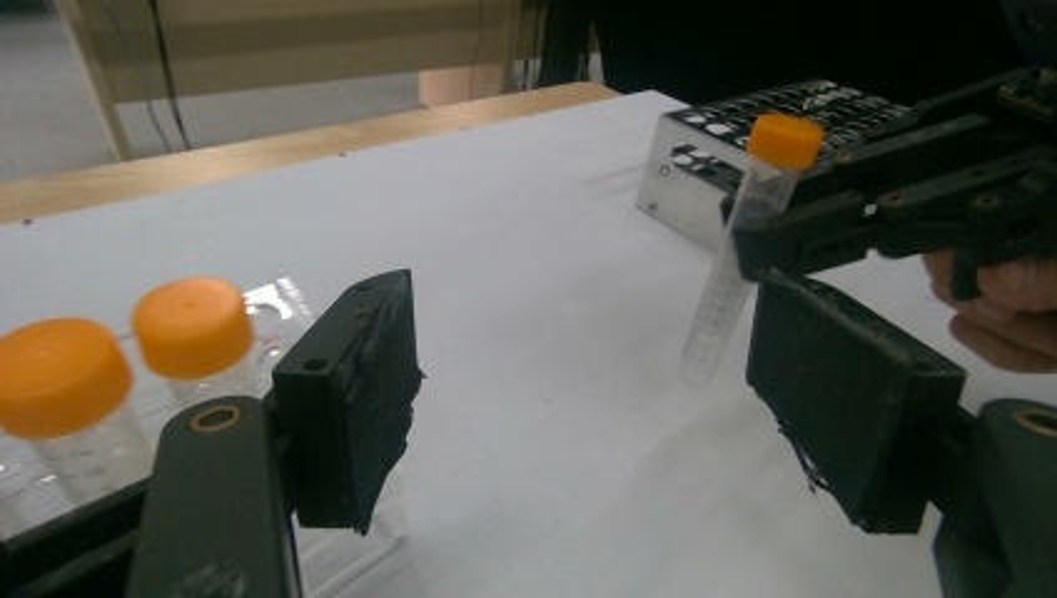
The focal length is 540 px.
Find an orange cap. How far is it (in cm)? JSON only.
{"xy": [63, 367], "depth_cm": 9.5}
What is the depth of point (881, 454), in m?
0.070
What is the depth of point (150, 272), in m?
0.298
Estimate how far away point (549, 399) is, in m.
0.260
